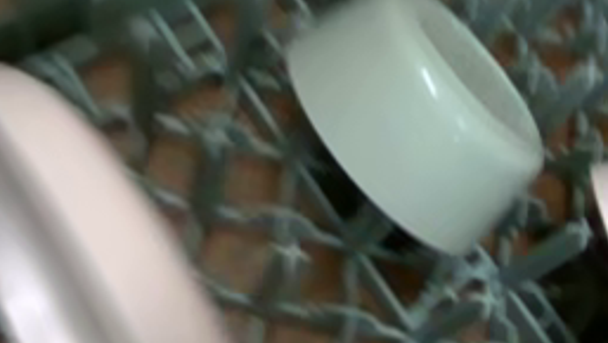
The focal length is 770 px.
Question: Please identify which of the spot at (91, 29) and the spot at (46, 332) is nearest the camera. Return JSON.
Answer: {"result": "spot at (46, 332)"}

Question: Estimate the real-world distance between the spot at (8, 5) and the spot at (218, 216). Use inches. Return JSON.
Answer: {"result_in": 5.1}

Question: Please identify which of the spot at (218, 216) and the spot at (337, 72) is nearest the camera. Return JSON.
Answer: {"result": "spot at (337, 72)"}

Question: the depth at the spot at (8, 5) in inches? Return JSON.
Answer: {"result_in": 12.7}

